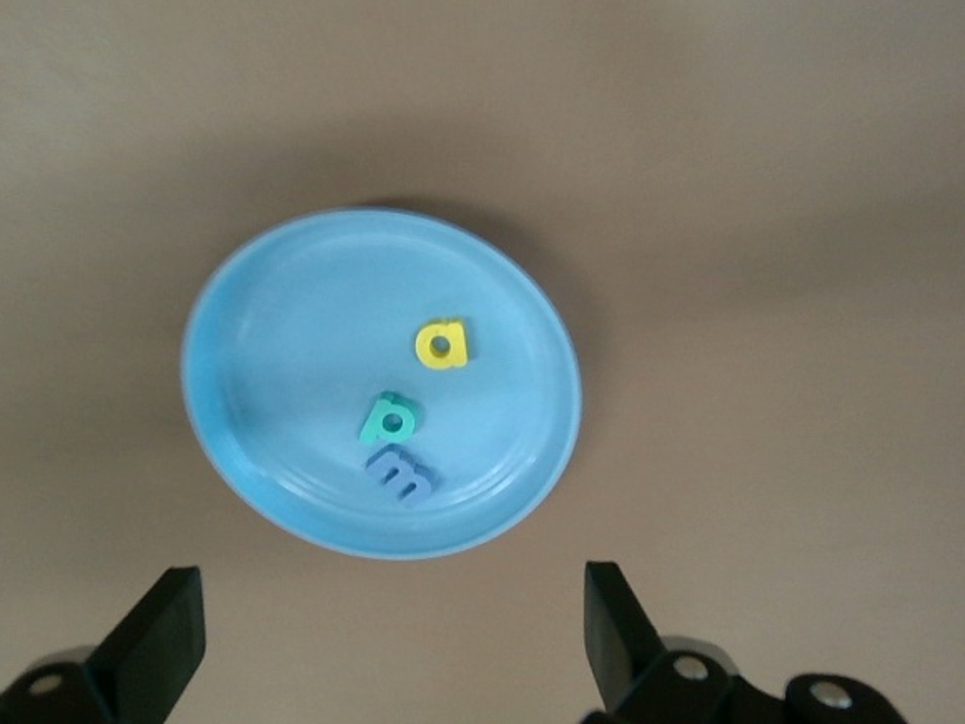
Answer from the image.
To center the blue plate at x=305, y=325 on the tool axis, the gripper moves 57 millimetres to the left and 51 millimetres up.
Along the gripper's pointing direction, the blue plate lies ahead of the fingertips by 167 millimetres.
